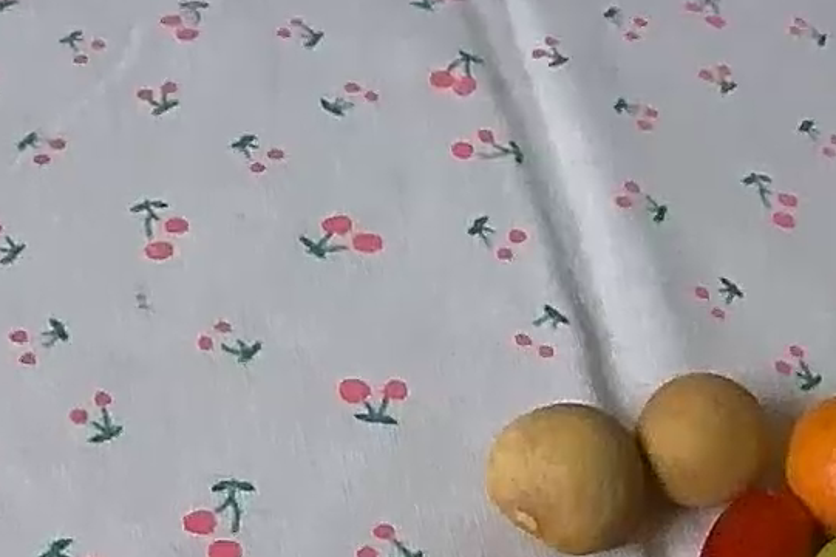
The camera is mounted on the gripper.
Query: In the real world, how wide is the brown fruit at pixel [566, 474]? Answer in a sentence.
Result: A gripper closing on the brown fruit at pixel [566, 474] needs an opening of about 0.030 m.
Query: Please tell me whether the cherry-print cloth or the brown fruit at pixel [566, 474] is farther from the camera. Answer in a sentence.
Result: Of the cherry-print cloth and the brown fruit at pixel [566, 474], the one with the larger depth is the cherry-print cloth.
